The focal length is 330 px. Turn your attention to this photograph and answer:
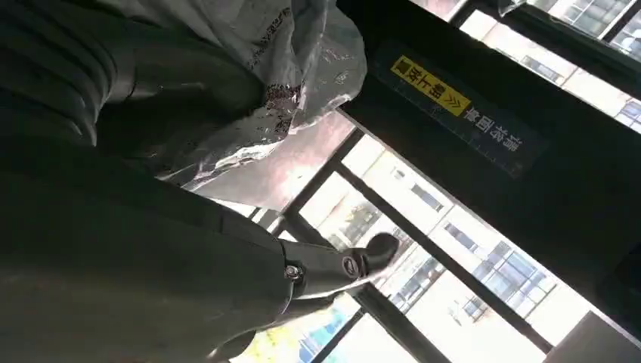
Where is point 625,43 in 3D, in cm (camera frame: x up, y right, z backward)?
(101.8, 220.2, -235.6)

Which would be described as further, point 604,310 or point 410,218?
point 410,218

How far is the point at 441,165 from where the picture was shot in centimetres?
33.6

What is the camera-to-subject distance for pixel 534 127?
315 millimetres

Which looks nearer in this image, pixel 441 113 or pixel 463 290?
pixel 441 113

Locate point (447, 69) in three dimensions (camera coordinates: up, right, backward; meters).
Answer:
(0.121, 0.134, -0.346)

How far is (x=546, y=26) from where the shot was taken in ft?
8.31

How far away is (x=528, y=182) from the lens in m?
0.31

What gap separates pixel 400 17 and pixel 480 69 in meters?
0.11

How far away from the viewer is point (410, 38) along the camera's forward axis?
36.3 cm

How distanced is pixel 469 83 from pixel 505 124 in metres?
0.06

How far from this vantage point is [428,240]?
2562mm

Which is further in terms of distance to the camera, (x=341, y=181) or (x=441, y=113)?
(x=341, y=181)

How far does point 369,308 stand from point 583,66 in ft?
8.10

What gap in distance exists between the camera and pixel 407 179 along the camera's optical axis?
2741 millimetres

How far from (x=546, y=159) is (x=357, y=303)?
8.207ft

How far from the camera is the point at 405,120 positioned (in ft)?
1.16
